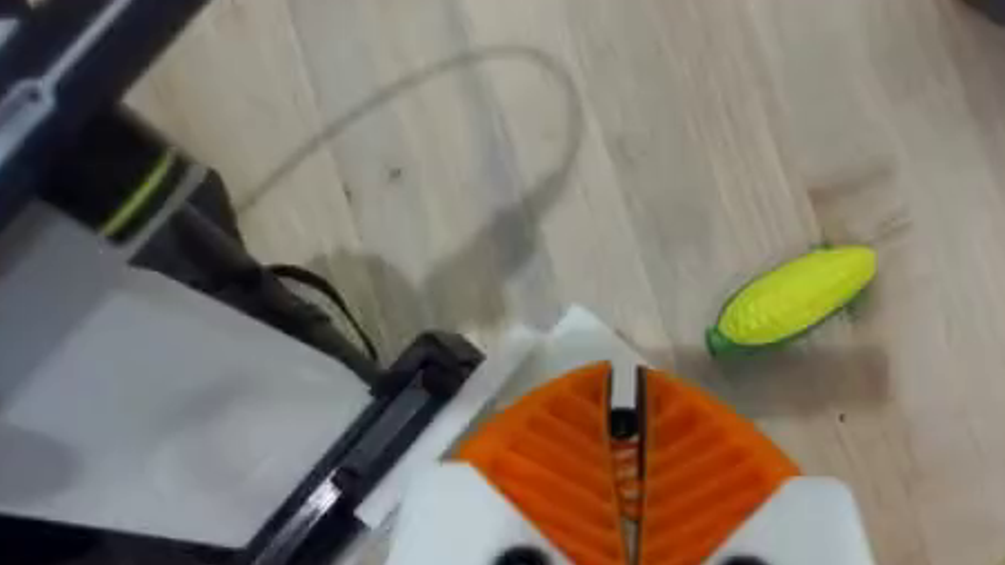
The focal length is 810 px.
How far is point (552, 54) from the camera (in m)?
0.42
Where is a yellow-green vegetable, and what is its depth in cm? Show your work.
Pixel: (792, 299)
Endpoints: (708, 341), (875, 258)
Span in pixels = sqrt((875 - 708)^2 + (341 - 258)^2) = 186 px
True span: about 9.1 cm
Depth = focal length * true span / span in pixels = 810 * 9.1 / 186 = 39.6 cm
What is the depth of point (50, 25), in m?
0.12
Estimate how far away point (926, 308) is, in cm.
41.8
